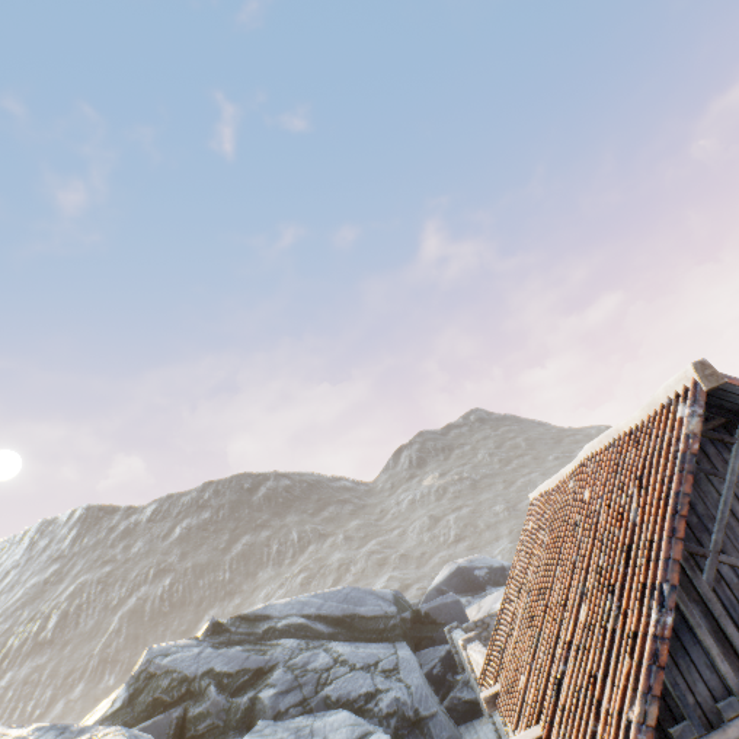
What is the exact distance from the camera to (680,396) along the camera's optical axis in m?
5.23

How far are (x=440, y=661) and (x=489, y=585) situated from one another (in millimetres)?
10435

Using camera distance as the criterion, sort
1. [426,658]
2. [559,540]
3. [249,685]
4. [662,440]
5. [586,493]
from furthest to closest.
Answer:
[426,658] → [249,685] → [559,540] → [586,493] → [662,440]

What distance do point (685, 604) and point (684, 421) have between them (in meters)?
1.81

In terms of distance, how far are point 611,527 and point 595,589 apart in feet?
2.51

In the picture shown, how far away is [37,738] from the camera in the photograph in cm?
1420

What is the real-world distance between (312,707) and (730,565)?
16323 millimetres

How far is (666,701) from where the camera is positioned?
170 inches

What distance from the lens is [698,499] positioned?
16.5 feet

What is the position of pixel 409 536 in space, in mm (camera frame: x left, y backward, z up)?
(-6974, -78352, -27709)

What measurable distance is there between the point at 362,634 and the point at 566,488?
1730 centimetres

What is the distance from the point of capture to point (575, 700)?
16.7 ft

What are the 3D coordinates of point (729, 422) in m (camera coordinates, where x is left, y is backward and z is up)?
(-4.28, -5.34, -0.64)

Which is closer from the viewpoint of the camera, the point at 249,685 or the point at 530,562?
the point at 530,562

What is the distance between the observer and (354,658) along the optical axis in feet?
63.0

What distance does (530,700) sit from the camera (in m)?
6.52

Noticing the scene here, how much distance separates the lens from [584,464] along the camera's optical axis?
8101mm

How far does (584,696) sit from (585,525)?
2.41 meters

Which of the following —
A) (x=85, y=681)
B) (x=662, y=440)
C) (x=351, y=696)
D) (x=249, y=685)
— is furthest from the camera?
(x=85, y=681)

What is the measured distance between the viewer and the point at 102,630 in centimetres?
7682

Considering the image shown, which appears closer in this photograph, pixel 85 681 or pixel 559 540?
pixel 559 540

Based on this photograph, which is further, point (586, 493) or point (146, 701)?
point (146, 701)

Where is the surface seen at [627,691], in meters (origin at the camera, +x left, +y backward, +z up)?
(-2.27, -4.08, -2.81)
